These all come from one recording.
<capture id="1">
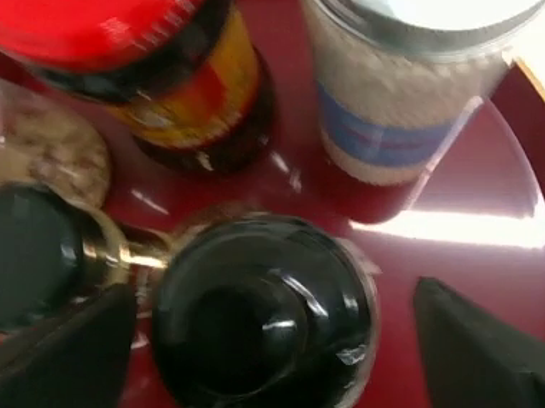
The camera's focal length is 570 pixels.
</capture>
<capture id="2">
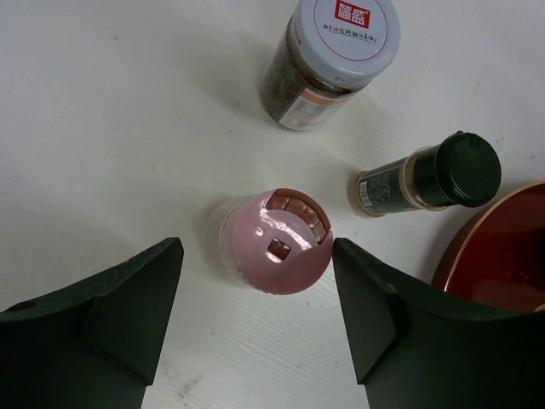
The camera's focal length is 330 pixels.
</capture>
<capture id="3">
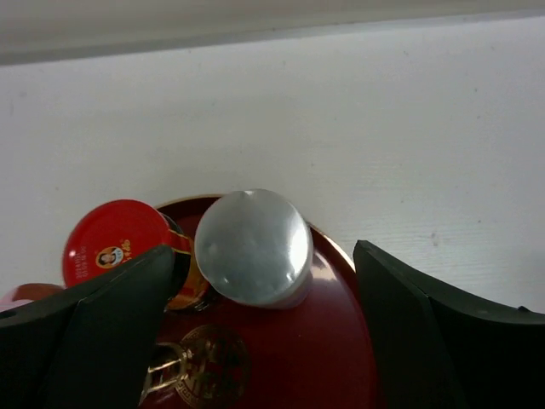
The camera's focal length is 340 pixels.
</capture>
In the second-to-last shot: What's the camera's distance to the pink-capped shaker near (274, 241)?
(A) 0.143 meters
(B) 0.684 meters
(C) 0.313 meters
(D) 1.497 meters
(A)
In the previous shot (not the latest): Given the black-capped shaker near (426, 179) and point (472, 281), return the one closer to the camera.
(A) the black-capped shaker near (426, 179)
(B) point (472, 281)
(A)
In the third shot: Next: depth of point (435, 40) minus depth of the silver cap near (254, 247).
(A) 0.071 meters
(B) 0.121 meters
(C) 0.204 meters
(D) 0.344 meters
(C)
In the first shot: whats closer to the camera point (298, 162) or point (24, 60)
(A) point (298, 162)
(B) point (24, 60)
(B)
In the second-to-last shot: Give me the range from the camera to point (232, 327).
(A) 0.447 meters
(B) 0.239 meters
(B)
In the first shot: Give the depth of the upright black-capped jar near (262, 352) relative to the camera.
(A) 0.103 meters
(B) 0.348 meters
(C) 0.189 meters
(A)
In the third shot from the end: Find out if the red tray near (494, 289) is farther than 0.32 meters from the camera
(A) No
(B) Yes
(A)
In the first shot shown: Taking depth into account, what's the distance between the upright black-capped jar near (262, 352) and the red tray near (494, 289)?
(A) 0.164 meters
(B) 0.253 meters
(A)
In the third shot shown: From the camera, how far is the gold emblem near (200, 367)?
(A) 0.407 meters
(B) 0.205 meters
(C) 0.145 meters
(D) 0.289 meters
(D)
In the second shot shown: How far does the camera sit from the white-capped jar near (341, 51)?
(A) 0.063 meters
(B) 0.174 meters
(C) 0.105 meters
(B)
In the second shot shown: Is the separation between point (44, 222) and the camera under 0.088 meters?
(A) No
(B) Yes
(A)
